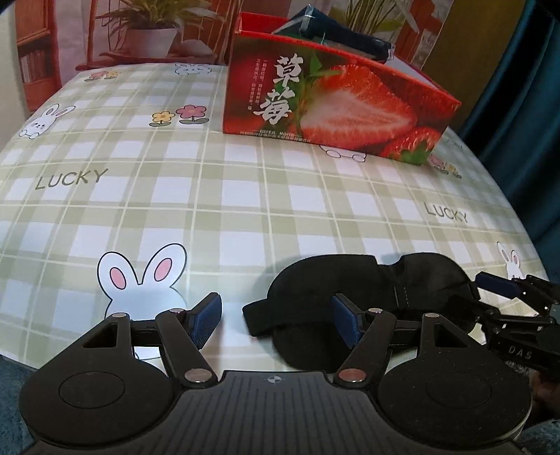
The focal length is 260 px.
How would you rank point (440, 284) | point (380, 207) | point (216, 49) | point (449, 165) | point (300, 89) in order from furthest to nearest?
point (216, 49), point (449, 165), point (380, 207), point (300, 89), point (440, 284)

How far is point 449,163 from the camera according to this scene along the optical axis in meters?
0.42

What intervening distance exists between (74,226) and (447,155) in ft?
2.03

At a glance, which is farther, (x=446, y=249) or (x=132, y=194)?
(x=446, y=249)

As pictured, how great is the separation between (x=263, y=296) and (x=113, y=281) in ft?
0.39

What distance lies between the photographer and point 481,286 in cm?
21.8

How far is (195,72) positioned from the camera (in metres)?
0.42

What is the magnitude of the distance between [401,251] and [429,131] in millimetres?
199

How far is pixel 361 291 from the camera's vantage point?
0.20 meters

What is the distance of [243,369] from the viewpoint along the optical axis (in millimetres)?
157

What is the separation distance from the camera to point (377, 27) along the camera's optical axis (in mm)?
465

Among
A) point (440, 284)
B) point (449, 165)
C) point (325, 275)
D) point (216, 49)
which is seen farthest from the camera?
point (216, 49)

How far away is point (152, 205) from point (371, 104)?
272mm

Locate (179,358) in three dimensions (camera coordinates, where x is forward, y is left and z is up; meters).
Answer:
(0.066, 0.028, -0.036)

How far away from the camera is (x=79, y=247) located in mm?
176

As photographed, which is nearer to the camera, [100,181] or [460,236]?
[100,181]

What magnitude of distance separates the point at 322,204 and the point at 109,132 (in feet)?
0.92

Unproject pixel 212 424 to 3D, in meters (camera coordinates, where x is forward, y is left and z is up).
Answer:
(0.042, 0.013, -0.039)

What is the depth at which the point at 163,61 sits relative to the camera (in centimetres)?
53.7

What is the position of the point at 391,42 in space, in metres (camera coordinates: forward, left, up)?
(0.493, -0.308, 0.506)

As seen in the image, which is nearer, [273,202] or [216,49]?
[273,202]

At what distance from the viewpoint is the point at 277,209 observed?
0.808ft

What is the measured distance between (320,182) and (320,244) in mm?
85
